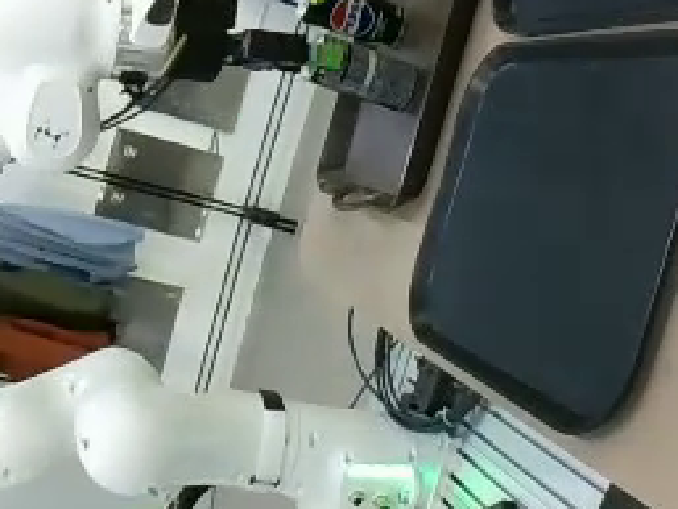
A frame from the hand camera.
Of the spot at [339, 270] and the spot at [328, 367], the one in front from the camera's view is the spot at [339, 270].
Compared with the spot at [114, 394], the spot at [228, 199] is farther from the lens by three hundred fifty-five centimetres.
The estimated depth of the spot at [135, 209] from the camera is four hundred forty-three centimetres.
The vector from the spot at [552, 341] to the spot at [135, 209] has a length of three hundred ninety-five centimetres.
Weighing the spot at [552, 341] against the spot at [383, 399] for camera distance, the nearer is the spot at [552, 341].
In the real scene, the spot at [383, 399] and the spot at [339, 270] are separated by seventeen centimetres, point to point.
